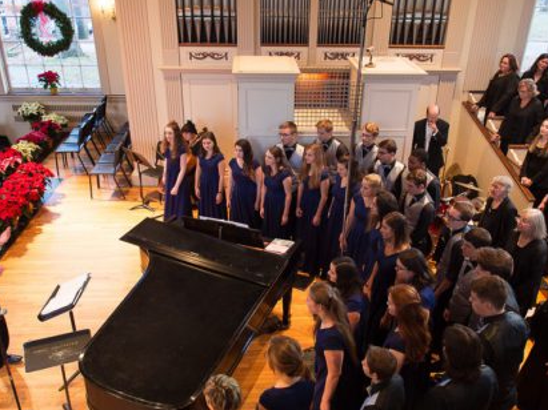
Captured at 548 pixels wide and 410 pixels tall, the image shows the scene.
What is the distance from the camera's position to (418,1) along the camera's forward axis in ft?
22.7

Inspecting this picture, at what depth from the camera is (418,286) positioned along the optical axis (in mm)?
3313

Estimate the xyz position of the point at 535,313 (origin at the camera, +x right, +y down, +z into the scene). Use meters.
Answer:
(1.71, 0.71, 3.50)

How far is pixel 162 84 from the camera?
7208 millimetres

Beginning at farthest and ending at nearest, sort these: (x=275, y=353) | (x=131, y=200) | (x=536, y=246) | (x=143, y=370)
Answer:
(x=131, y=200), (x=536, y=246), (x=143, y=370), (x=275, y=353)

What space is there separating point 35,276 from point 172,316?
9.35 ft

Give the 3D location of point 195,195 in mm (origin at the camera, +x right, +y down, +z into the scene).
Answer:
(-900, -111, 6221)

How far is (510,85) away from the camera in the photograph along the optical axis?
6.68 metres

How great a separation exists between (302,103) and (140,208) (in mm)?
2536

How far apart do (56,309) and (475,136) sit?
567 centimetres

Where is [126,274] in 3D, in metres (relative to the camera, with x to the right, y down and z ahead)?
(-1.55, 0.74, 5.67)

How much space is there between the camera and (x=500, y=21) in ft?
23.3

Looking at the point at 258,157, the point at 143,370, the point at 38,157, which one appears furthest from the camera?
the point at 38,157

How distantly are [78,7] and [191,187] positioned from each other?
6.10m

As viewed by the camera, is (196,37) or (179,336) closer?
(179,336)

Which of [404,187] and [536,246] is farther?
[404,187]

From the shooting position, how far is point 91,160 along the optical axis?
350 inches

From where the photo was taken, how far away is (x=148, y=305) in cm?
358

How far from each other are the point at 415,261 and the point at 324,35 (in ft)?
14.8

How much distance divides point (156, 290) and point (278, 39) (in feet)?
14.3

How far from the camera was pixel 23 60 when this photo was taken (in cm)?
1070

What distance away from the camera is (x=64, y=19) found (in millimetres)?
10326

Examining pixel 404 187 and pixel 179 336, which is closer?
pixel 179 336
